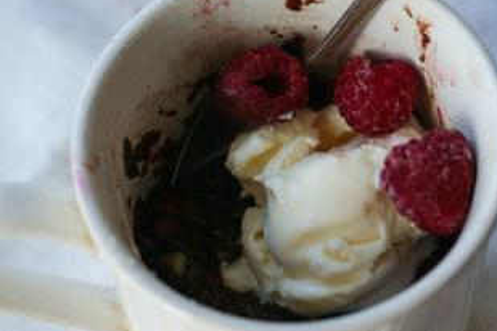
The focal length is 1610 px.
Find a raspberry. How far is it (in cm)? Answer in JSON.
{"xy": [431, 180], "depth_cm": 32.4}
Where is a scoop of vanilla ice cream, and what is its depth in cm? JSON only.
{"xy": [317, 212], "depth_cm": 33.6}
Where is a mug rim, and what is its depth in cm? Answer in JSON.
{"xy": [309, 325], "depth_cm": 30.1}
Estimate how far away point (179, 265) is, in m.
0.345
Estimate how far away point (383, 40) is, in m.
0.357
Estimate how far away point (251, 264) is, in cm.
34.5
